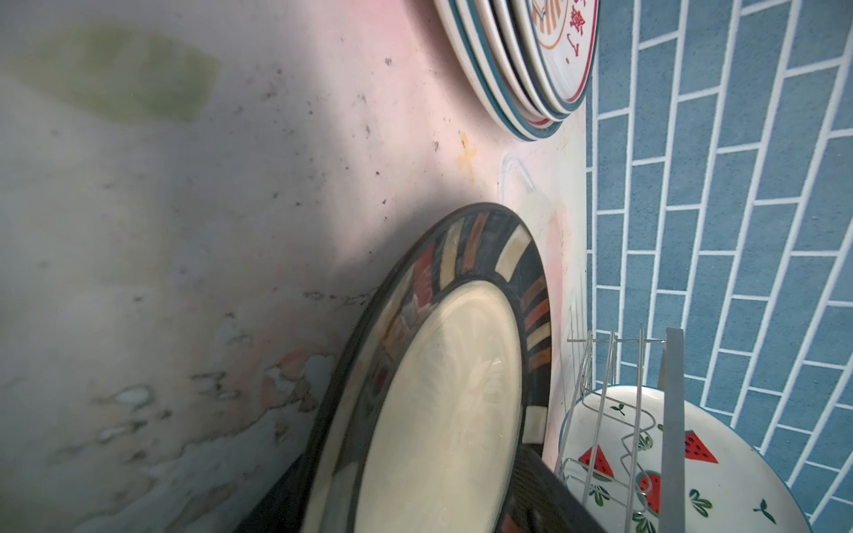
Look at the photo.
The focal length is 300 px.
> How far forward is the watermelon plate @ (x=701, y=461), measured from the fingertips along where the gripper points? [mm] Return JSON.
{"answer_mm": 142}
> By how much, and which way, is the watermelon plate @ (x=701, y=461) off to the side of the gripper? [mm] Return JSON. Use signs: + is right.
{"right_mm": 307}
